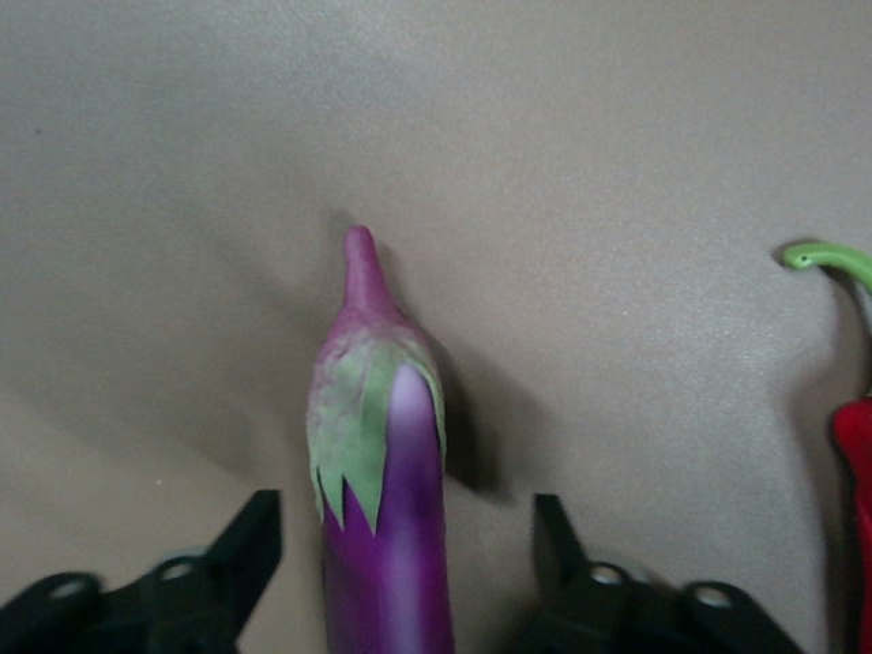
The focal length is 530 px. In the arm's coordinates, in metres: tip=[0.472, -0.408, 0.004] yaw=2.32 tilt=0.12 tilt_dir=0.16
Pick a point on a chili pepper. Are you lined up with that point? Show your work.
Chili pepper: at (852, 421)
Where the gripper would land: (407, 532)
Offset right in the picture ≈ 0.129 m
Offset up in the picture ≈ 0.037 m
Picture right, in the arm's axes = (cos(yaw), sin(yaw)) = (cos(2.32), sin(2.32)) = (-0.681, 0.732)
Picture up, in the arm's axes = (-sin(yaw), cos(yaw)) = (-0.732, -0.681)
Move = offset right × picture right + offset up × picture up = 0.129 × (-0.681, 0.732) + 0.037 × (-0.732, -0.681) = (-0.115, 0.069) m
Goal = tip + move = (0.472, -0.408) + (-0.115, 0.069) = (0.357, -0.339) m
Length of the move = √((-0.115)² + 0.069²) = 0.134 m
Lined up (within 0.02 m)? 0.134 ≥ 0.02, so no
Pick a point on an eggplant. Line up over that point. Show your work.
Eggplant: at (376, 409)
Where the gripper would land: (407, 532)
Offset right in the picture ≈ -0.003 m
Offset up in the picture ≈ 0.050 m
Picture right, in the arm's axes = (cos(yaw), sin(yaw)) = (cos(2.32), sin(2.32)) = (-0.681, 0.732)
Picture up, in the arm's axes = (-sin(yaw), cos(yaw)) = (-0.732, -0.681)
Move = offset right × picture right + offset up × picture up = -0.003 × (-0.681, 0.732) + 0.050 × (-0.732, -0.681) = (-0.035, -0.036) m
Goal = tip + move = (0.472, -0.408) + (-0.035, -0.036) = (0.437, -0.444) m
Length of the move = √((-0.035)² + (-0.036)²) = 0.050 m
Lined up before the move (within 0.02 m)? 0.050 ≥ 0.02, so no
